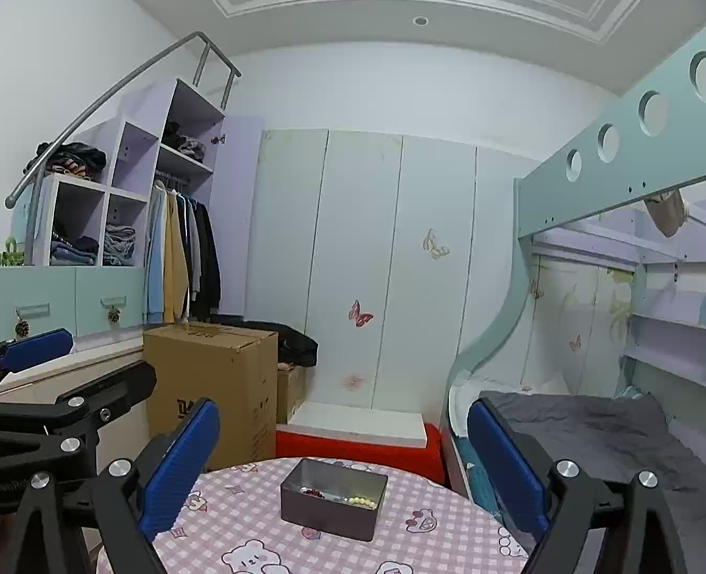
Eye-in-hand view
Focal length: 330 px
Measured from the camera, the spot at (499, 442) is 0.09 metres away.
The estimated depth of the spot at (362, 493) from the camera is 0.45 metres.
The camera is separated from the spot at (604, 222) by 1.42 metres.
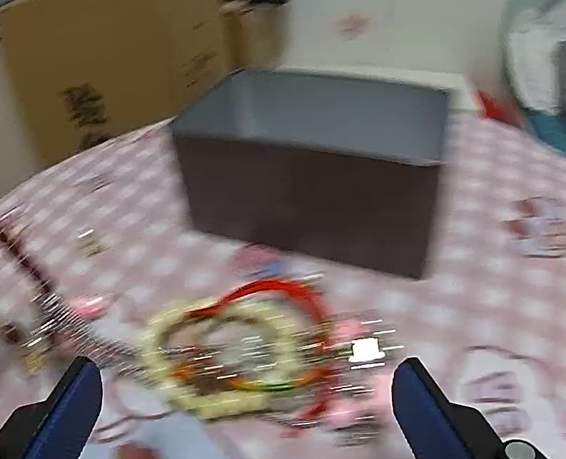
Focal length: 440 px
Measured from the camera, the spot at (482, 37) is 1.20 metres away.
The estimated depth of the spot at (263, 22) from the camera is 1.20 metres.
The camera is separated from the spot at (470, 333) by 0.19 metres.
